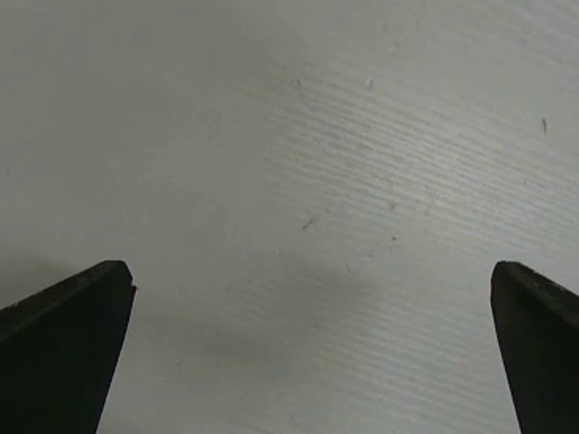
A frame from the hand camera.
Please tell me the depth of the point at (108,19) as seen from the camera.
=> about 0.188 m
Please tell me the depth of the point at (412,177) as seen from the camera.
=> about 0.198 m
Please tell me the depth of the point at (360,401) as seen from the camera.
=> about 0.198 m
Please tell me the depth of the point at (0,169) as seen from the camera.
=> about 0.184 m
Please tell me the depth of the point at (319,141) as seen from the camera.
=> about 0.193 m
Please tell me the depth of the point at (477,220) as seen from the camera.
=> about 0.202 m
